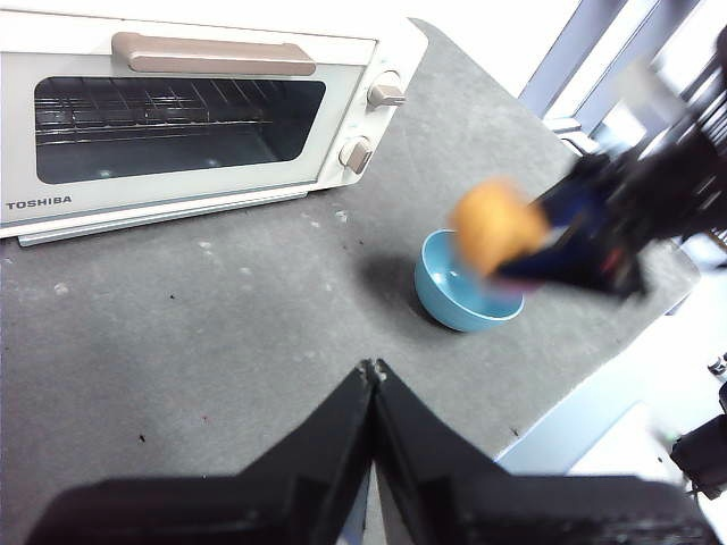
### the depth at the potato @ column 494, row 225?
Options: 13.7 inches | 6.7 inches
13.7 inches

### camera to the spot at column 148, row 283 distance pls
Options: 46.7 inches | 16.8 inches | 10.1 inches | 28.0 inches
16.8 inches

### Depth ordering question: the spot at column 32, row 458 in front of the spot at column 270, row 178 relative to the camera?
Options: Yes | No
Yes

### Can you tell how far the spot at column 63, row 41 is from the camera?
Options: 16.2 inches | 8.2 inches | 5.9 inches | 11.5 inches
11.5 inches

### Tell me how far into the scene the spot at column 507, row 383 sits, measured from the camera.
Options: 5.4 inches | 20.5 inches | 13.2 inches | 8.4 inches
20.5 inches

### Figure out whether the spot at column 364, row 341 or the spot at column 360, row 433 is nearer the camera.
Options: the spot at column 360, row 433 | the spot at column 364, row 341
the spot at column 360, row 433

